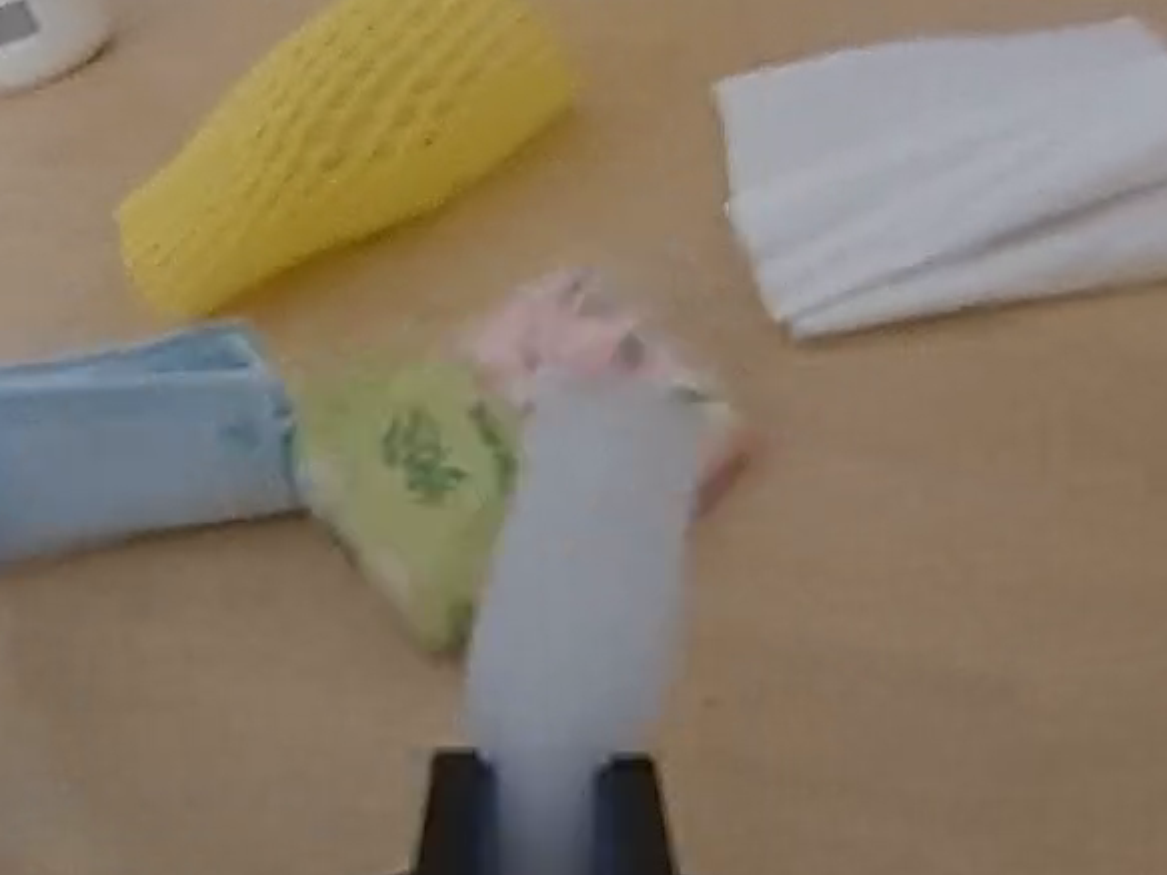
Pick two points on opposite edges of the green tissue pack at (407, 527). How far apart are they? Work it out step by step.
Actual span ≈ 5.4 cm
Edges: (402, 359), (412, 642)
Apparent span = sqrt((412 - 402)^2 + (642 - 359)^2) = 283 px
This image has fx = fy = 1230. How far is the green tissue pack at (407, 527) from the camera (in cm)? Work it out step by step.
Distance = focal length * actual span / apparent span = 1230 * 5.4 / 283 = 23.5 cm
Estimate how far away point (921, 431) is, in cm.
21.8
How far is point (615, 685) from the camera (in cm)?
13.1
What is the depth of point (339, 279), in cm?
28.8
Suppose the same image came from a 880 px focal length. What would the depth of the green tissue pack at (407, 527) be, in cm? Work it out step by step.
Distance = focal length * actual span / apparent span = 880 * 5.4 / 283 = 16.8 cm
